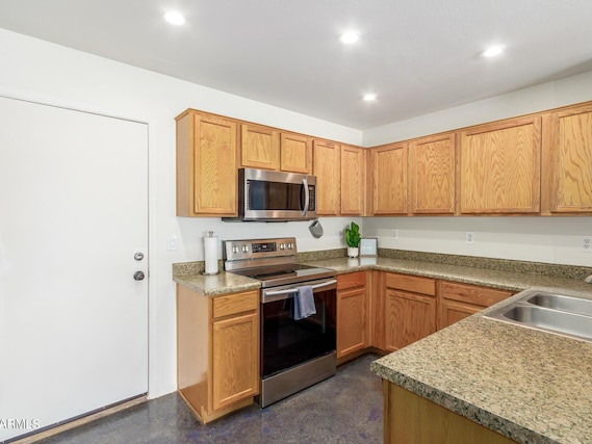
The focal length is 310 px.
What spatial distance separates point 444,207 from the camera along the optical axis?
9.54 feet

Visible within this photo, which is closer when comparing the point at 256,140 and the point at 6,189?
the point at 6,189

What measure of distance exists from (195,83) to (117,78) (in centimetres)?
58

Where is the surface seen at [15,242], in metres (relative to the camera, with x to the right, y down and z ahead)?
(-1.70, 0.13, 1.92)

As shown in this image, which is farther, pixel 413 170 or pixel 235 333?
pixel 413 170

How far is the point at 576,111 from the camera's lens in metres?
2.17

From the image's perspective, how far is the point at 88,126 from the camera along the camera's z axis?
214cm

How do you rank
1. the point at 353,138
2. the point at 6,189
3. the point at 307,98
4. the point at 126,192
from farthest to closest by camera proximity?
the point at 353,138
the point at 307,98
the point at 126,192
the point at 6,189

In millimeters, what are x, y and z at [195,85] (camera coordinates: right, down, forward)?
(-840, -1135, 2614)

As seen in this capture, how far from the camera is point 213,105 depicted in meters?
2.72

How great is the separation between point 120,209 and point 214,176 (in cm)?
71

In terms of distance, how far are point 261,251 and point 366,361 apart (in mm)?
1497

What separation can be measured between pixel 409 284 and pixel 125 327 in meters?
2.35

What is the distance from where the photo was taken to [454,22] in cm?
174

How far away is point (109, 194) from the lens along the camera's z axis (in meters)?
2.22

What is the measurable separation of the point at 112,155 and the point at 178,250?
0.84 meters

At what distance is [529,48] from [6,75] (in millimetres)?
3236

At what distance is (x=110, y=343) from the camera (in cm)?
224

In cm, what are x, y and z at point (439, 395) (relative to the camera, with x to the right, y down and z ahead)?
(41, 49, 88)

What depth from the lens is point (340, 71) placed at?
92.7 inches

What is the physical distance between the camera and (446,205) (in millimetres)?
2895

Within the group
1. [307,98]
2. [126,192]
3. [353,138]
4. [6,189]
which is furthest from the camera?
[353,138]
